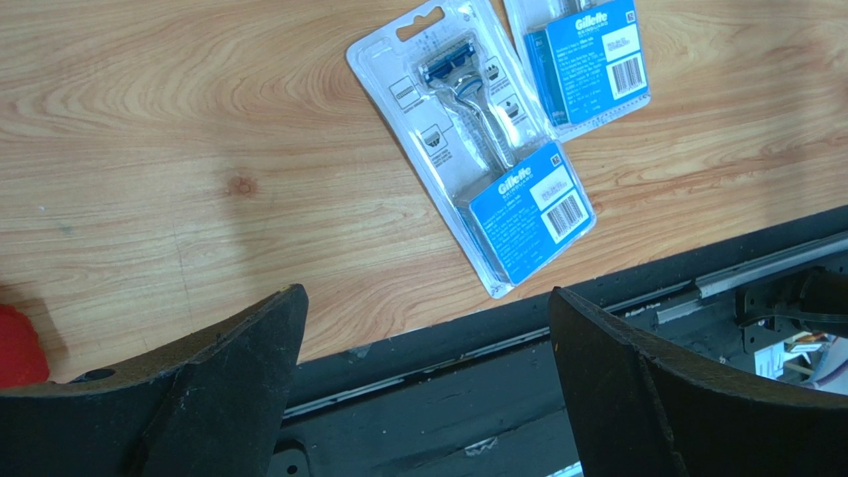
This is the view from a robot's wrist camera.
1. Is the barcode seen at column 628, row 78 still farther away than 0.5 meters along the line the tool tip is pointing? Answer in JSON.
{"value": false}
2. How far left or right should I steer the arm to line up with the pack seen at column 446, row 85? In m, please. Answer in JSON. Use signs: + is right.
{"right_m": 0.009}
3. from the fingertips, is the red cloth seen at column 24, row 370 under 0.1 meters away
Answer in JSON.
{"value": false}
